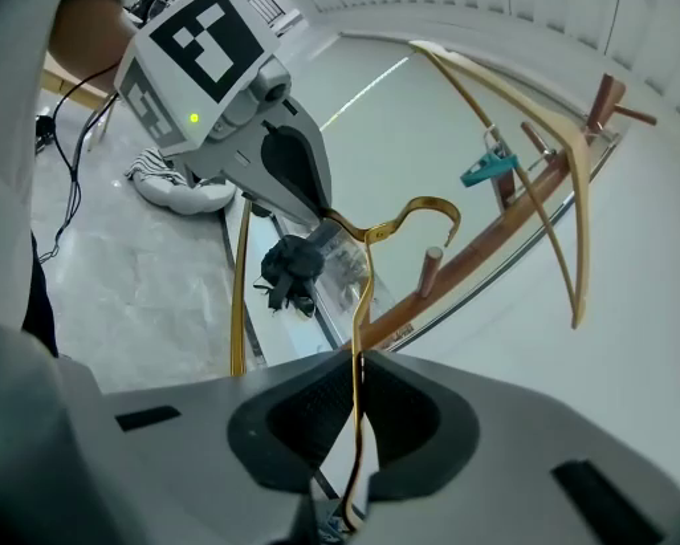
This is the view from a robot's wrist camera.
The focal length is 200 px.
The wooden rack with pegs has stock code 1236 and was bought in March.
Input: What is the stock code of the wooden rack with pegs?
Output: 1236
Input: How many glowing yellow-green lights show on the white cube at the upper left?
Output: One
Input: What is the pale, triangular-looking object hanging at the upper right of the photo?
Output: A clothes hanger
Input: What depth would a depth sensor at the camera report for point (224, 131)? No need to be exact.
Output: 0.1 m
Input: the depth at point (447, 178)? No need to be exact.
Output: 1.0 m
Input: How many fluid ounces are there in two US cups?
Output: There are 16 US fluid ounces in two US cups.
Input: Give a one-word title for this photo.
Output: Hangers
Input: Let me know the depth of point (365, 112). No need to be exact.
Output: 1.3 m
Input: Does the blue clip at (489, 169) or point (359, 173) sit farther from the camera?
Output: point (359, 173)
